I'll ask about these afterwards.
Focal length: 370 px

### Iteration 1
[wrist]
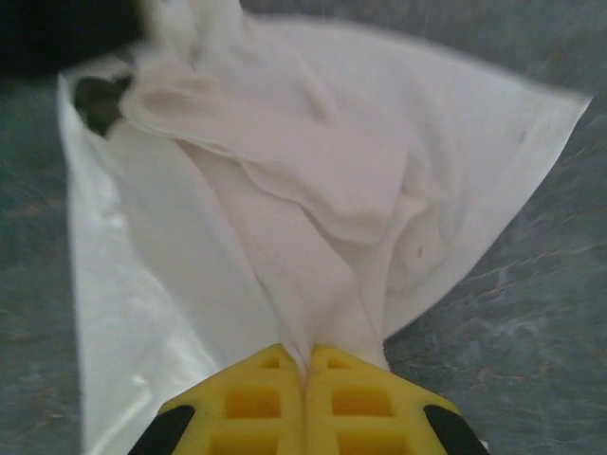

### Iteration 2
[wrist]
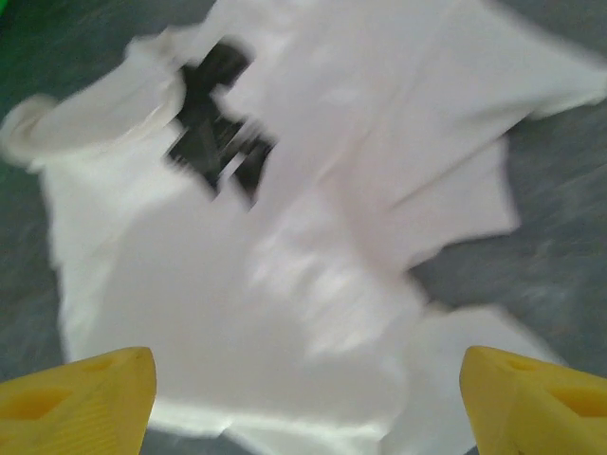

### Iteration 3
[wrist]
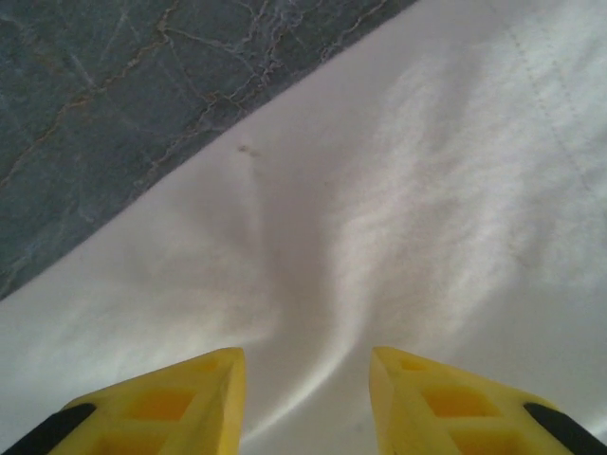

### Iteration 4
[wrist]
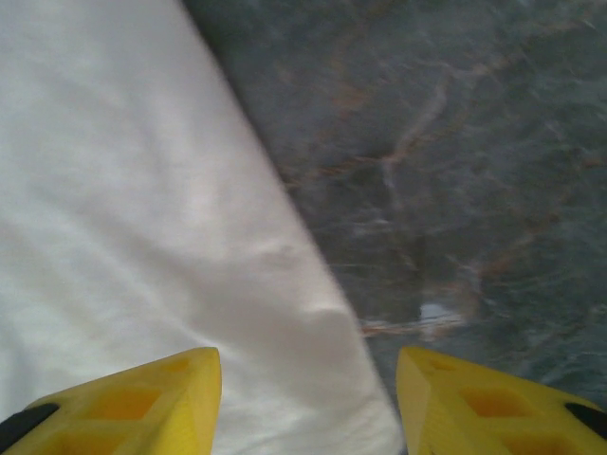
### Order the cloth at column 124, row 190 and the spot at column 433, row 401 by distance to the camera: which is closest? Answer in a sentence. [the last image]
Looking at the cloth at column 124, row 190 and the spot at column 433, row 401, what sits nearer the lens is the spot at column 433, row 401.

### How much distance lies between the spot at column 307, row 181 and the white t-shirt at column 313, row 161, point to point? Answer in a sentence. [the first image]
The distance of the spot at column 307, row 181 from the white t-shirt at column 313, row 161 is about 1.4 cm.

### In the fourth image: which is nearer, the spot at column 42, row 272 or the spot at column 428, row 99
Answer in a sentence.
In the depth comparison of the spot at column 42, row 272 and the spot at column 428, row 99, the closer one is the spot at column 428, row 99.

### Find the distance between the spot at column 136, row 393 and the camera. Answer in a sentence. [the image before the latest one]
The distance between the lens and the spot at column 136, row 393 is 6.8 cm.

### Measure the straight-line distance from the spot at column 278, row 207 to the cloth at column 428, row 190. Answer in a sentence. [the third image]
The direct distance between the spot at column 278, row 207 and the cloth at column 428, row 190 works out to 4.3 cm.

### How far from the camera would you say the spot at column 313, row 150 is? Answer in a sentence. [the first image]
The range from the camera to the spot at column 313, row 150 is 22.5 cm.

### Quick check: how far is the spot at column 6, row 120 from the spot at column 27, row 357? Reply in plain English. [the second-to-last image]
Straight-line distance, the spot at column 6, row 120 to the spot at column 27, row 357: 7.3 cm.

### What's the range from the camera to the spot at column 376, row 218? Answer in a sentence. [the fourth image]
Measured from the camera, the spot at column 376, row 218 is 13.6 cm away.

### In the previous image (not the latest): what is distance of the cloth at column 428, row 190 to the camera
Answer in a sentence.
From where the picture was taken, the cloth at column 428, row 190 is about 10.5 cm away.

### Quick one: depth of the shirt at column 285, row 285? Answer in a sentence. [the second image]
The shirt at column 285, row 285 appears at a camera distance of 26.2 cm.

